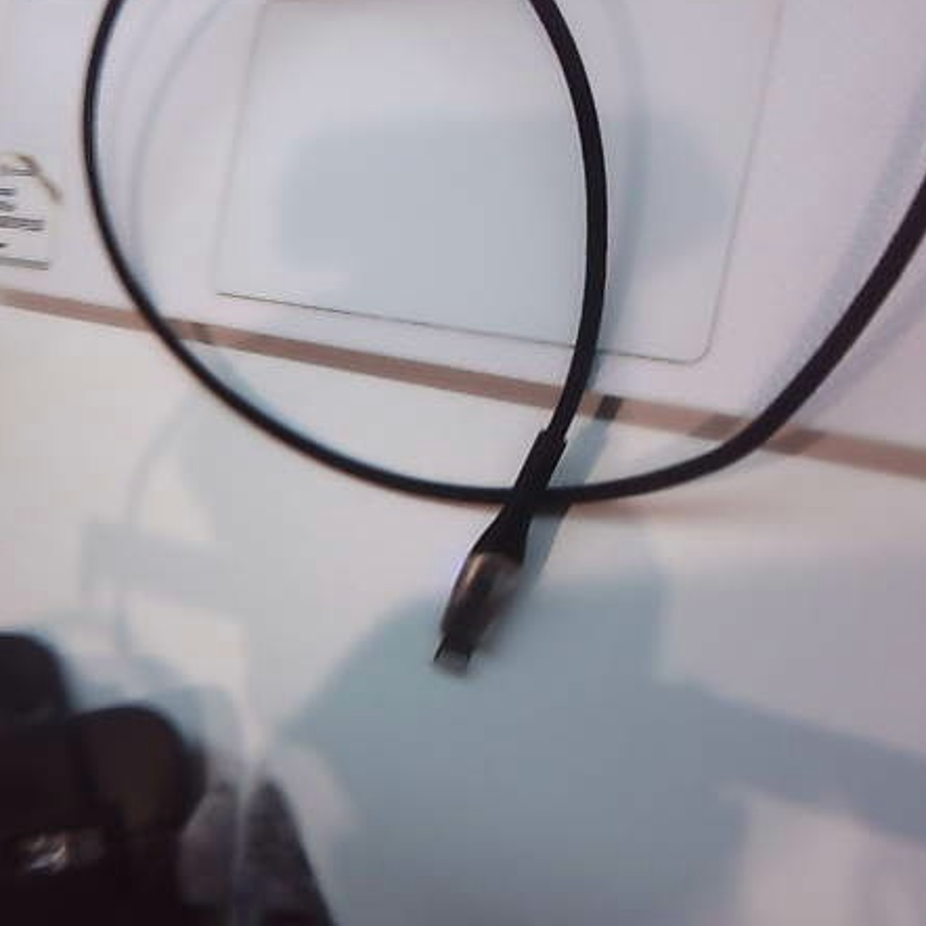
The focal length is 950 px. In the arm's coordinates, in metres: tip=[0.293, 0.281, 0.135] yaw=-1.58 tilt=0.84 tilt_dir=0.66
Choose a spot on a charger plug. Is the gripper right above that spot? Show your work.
Charger plug: pixel (482, 596)
Spot straight below the gripper: (589, 661)
Offset right in the image ≈ -0.017 m
Offset up in the image ≈ 0.012 m
Image right, in the arm's axes = (cos(yaw), sin(yaw)) = (cos(-1.58), sin(-1.58)) = (-0.009, -1.000)
Image up, in the arm's axes = (-sin(yaw), cos(yaw)) = (1.000, -0.009)
Move = offset right × image right + offset up × image up = -0.017 × (-0.009, -1.000) + 0.012 × (1.000, -0.009) = (0.012, 0.017) m
New position = tip + move = (0.293, 0.281) + (0.012, 0.017) = (0.305, 0.298) m
Distance to move = √(0.012² + 0.017²) = 0.021 m
Lined up (within 0.02 m)? 0.021 ≥ 0.02, so no
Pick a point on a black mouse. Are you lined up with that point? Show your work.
Black mouse: pixel (5, 803)
Spot straight below the gripper: (589, 661)
Offset right in the image ≈ -0.117 m
Offset up in the image ≈ -0.038 m
Image right, in the arm's axes = (cos(yaw), sin(yaw)) = (cos(-1.58), sin(-1.58)) = (-0.009, -1.000)
Image up, in the arm's axes = (-sin(yaw), cos(yaw)) = (1.000, -0.009)
Move = offset right × image right + offset up × image up = -0.117 × (-0.009, -1.000) + (-0.038) × (1.000, -0.009) = (-0.037, 0.117) m
New position = tip + move = (0.293, 0.281) + (-0.037, 0.117) = (0.256, 0.398) m
Distance to move = √((-0.037)² + 0.117²) = 0.123 m
Lined up (within 0.02 m)? 0.123 ≥ 0.02, so no
